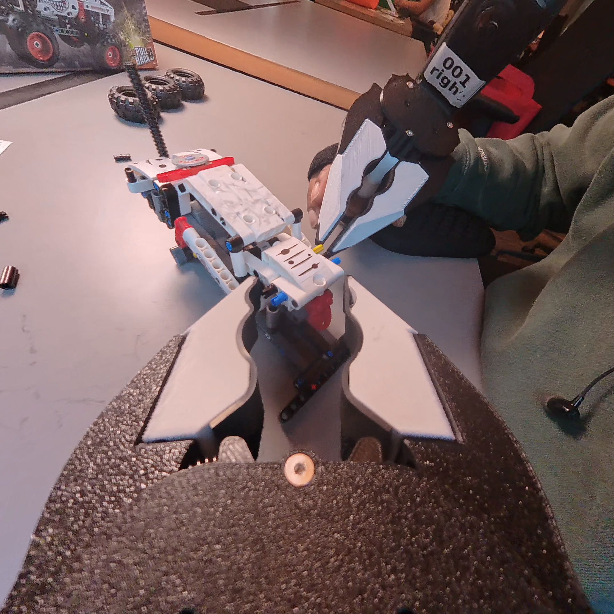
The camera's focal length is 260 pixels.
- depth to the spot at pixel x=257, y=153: 14.0 inches
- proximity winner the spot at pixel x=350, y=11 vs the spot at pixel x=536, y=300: The spot at pixel x=536, y=300
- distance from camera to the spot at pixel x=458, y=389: 2.9 inches
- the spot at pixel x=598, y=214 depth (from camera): 8.4 inches
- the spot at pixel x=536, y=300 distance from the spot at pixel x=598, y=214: 3.5 inches
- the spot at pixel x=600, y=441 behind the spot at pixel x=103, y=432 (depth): 3.2 inches
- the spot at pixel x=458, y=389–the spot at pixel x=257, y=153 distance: 15.1 inches
